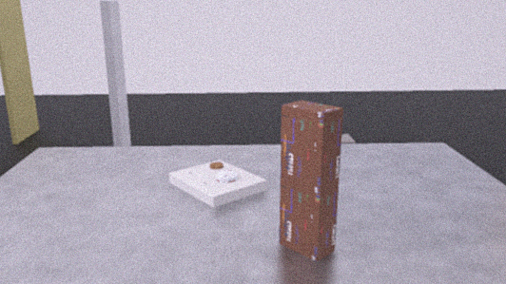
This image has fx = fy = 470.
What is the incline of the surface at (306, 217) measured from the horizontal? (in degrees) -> 90°.
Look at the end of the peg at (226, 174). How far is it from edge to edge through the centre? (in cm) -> 5 cm.
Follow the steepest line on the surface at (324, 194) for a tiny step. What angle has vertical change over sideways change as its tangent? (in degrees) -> 90°.
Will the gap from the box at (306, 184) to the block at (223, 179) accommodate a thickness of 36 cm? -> No.
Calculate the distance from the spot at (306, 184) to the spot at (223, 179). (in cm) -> 32 cm.
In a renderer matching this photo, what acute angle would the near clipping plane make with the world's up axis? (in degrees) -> 17°.
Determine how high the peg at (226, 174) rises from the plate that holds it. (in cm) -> 1 cm.
